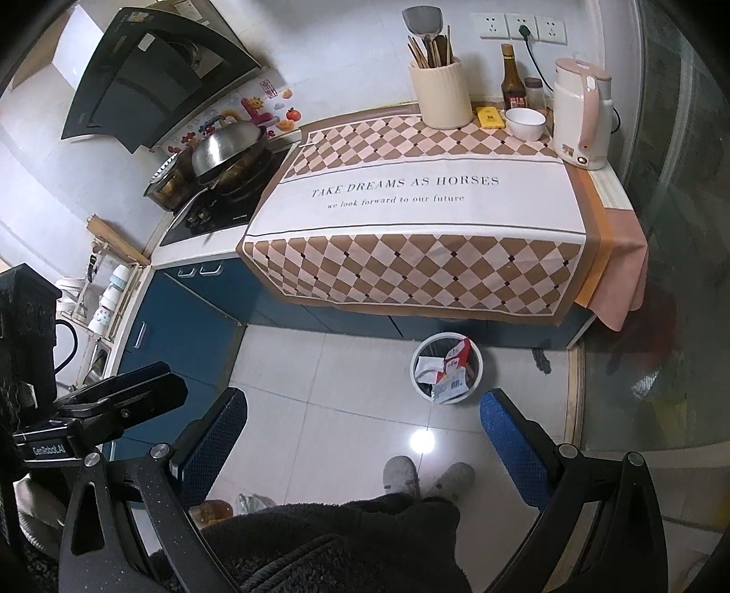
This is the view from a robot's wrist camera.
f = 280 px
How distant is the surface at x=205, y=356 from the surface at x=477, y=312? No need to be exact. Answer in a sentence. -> It comes to 142 cm.
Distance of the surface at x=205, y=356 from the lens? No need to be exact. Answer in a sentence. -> The surface at x=205, y=356 sits about 144 cm away.
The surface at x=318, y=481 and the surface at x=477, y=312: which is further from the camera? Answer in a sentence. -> I'd go with the surface at x=318, y=481.
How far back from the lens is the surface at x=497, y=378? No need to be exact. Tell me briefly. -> Close to 110 cm.
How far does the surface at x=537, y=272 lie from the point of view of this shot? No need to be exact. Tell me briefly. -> 53 cm.
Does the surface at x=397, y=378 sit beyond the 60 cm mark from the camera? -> yes
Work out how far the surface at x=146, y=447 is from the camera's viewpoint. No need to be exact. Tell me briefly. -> 100 cm, roughly.
